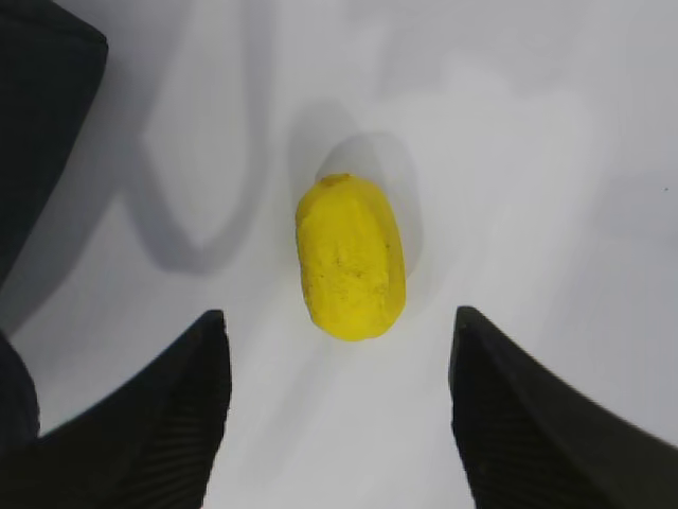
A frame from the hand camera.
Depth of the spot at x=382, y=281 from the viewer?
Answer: 213 millimeters
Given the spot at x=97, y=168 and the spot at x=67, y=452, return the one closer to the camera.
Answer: The spot at x=67, y=452
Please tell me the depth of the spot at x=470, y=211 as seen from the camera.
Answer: 264 millimeters
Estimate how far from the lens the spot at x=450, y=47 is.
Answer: 264 millimeters
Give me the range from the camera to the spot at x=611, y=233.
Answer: 262 millimeters
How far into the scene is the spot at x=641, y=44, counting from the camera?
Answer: 262 millimeters
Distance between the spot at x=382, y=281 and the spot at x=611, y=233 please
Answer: 129 millimeters
